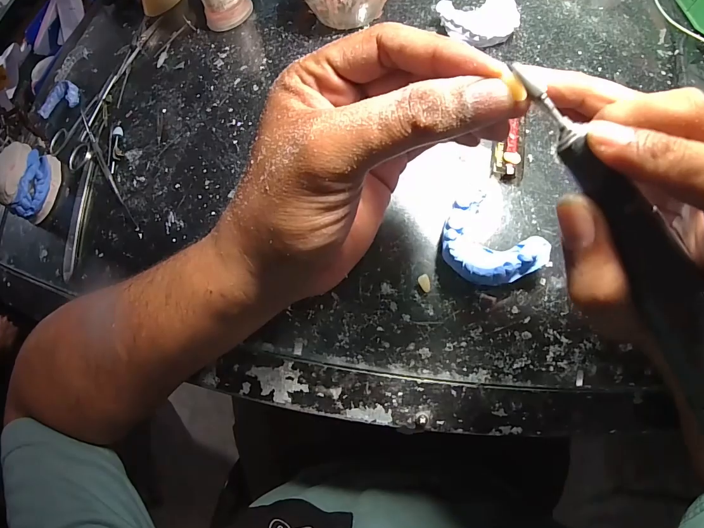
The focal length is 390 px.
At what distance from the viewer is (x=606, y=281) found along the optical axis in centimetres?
9.7

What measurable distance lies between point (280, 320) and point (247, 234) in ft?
0.338

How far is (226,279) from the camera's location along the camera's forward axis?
6.11 inches

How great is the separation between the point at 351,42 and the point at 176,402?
1.136 m

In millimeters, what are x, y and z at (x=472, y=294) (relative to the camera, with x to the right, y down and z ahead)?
(73, 19, 230)

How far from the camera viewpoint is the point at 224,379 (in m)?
0.236

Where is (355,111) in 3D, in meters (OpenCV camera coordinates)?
(0.000, -0.050, 0.122)

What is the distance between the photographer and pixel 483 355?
0.223 meters

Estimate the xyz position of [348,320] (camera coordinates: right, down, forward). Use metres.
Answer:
(-0.002, 0.034, 0.234)

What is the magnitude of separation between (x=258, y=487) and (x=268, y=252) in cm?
41.3

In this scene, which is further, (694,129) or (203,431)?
(203,431)

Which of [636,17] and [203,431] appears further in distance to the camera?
[203,431]

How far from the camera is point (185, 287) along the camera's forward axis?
15.9 cm

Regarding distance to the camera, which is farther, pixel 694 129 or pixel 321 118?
pixel 321 118

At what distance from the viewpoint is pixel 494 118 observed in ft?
0.378

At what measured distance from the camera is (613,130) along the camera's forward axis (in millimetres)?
87

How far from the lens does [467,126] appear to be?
11.9 centimetres

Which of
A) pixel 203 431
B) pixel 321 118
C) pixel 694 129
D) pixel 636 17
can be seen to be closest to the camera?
pixel 694 129

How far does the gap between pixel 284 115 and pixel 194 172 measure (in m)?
0.152

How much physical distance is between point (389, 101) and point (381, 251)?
5.12 inches

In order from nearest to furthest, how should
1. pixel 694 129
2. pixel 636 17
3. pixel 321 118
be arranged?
pixel 694 129 < pixel 321 118 < pixel 636 17

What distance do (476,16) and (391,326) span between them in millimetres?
242

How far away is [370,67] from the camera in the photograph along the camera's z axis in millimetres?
135
